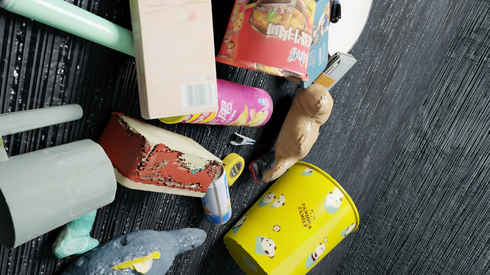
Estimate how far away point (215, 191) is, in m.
0.624
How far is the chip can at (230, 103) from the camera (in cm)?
52.2
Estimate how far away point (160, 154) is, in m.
0.429
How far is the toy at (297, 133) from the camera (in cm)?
73.1
